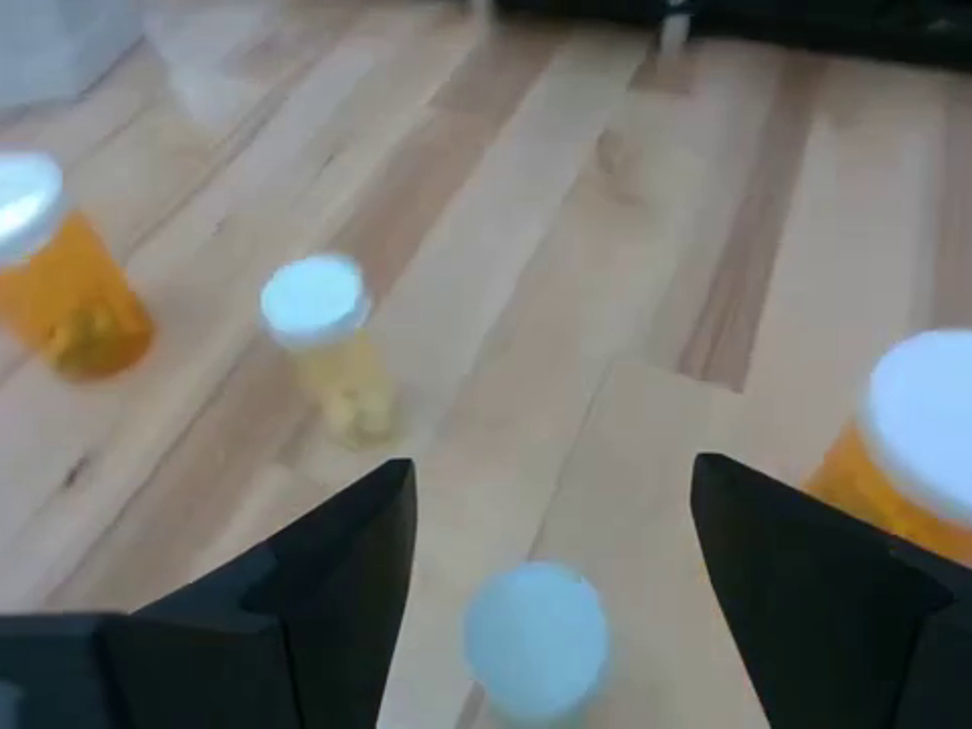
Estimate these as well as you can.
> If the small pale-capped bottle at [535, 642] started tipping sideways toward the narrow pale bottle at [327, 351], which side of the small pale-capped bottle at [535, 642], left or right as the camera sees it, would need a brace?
left
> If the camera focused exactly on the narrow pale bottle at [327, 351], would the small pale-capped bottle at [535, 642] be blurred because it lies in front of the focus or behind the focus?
in front of the focus
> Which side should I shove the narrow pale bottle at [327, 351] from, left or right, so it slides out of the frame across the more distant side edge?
left
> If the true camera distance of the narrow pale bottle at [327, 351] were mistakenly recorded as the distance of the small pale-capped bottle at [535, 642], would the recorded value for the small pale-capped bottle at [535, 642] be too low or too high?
too high
